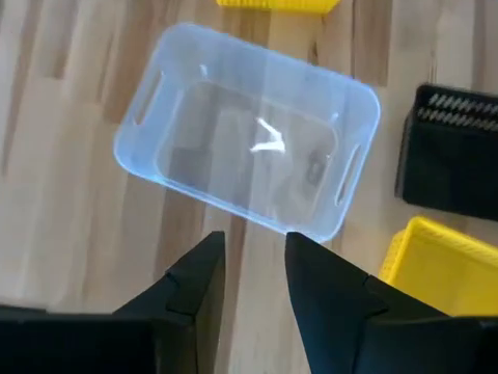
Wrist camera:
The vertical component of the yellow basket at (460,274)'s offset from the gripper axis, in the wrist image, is 14 centimetres down.
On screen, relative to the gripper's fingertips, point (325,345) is lower.
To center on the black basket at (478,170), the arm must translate right.
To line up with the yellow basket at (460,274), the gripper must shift right.
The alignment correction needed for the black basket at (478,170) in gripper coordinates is 25 centimetres right and 4 centimetres down.
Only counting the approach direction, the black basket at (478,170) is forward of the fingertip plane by 24 centimetres.
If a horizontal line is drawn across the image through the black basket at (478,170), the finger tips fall below it.
